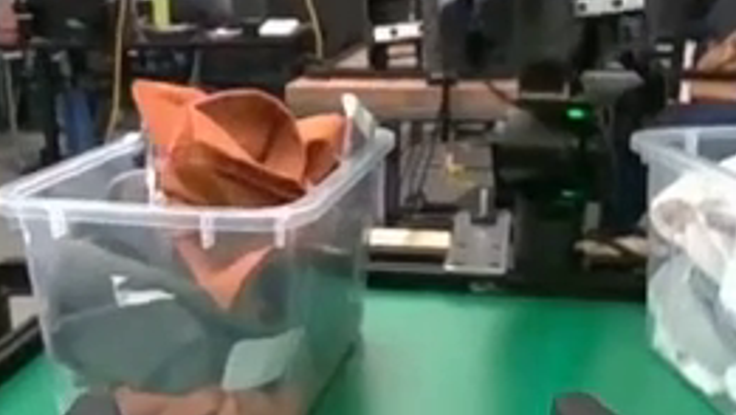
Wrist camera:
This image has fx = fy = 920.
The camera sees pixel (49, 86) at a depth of 490.2 centimetres.
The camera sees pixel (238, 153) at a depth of 46.3 centimetres.
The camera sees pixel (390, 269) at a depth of 81.7 centimetres.
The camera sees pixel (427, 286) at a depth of 80.5 centimetres.
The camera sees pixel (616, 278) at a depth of 77.9 centimetres.
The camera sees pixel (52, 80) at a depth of 494.0 centimetres.
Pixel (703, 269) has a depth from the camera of 59.3 centimetres.
